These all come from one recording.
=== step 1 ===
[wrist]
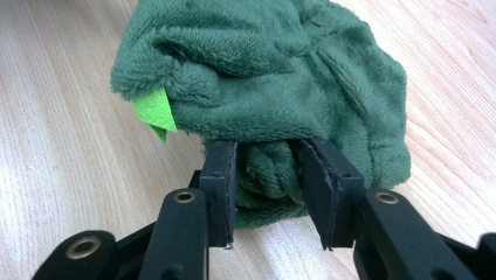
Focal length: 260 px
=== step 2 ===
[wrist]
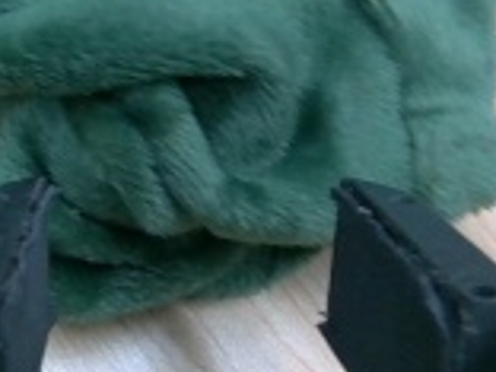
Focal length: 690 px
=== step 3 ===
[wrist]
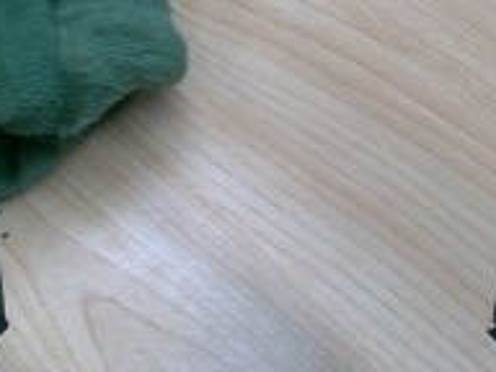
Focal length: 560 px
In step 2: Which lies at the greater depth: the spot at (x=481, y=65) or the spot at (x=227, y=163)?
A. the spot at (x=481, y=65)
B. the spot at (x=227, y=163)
A.
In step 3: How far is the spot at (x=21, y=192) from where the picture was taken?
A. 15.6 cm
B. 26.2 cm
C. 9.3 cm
A.
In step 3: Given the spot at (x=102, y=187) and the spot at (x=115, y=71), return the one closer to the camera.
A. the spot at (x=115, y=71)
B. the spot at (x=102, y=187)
A.
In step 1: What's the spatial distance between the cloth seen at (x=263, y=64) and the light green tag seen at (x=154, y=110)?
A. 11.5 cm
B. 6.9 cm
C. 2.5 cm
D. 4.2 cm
D.
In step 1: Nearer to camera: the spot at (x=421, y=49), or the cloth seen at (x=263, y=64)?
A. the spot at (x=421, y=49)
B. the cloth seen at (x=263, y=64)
B.
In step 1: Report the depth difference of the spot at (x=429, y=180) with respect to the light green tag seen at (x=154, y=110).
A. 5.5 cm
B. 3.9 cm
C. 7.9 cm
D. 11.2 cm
C.
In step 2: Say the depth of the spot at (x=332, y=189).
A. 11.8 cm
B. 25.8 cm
A.
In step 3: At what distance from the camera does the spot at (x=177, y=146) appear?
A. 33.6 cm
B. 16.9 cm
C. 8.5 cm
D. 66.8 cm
B.
